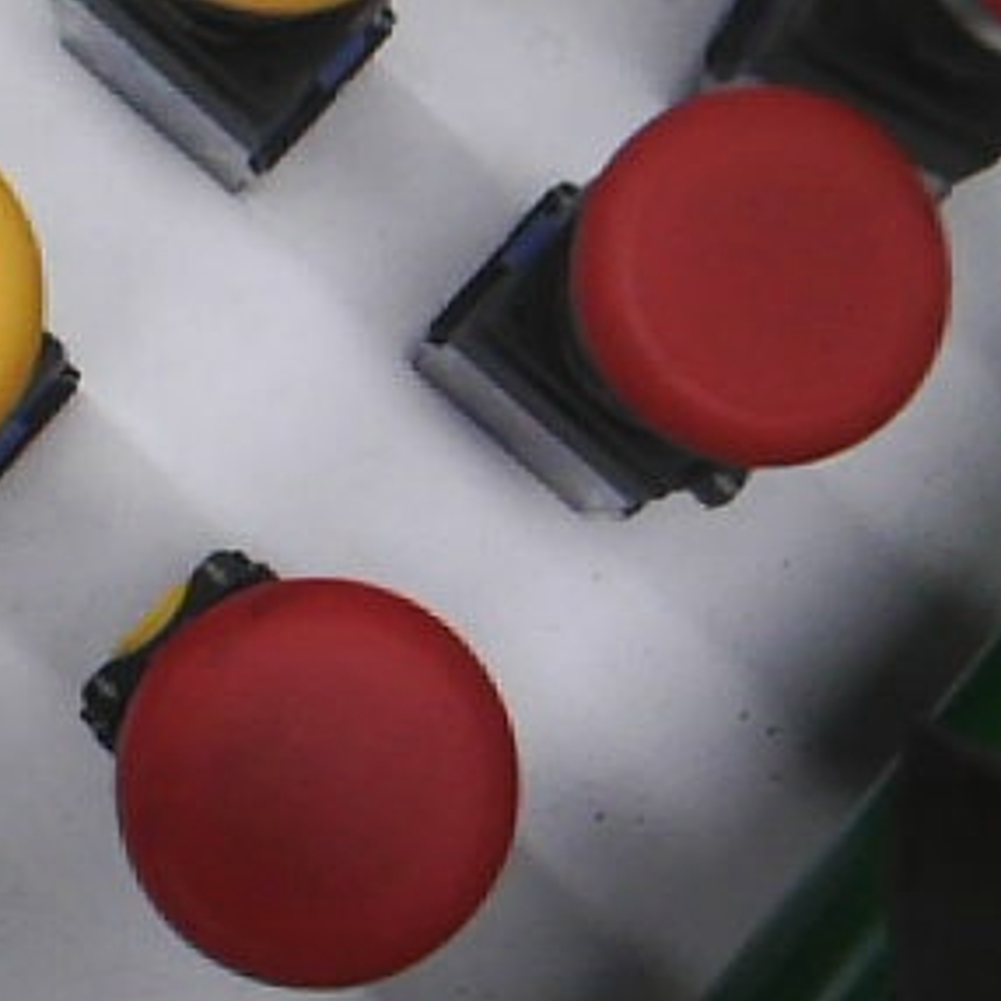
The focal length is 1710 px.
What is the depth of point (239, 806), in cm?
16.0
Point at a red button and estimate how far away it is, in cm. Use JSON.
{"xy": [316, 747], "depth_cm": 16.1}
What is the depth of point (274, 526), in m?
0.236
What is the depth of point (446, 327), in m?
0.225
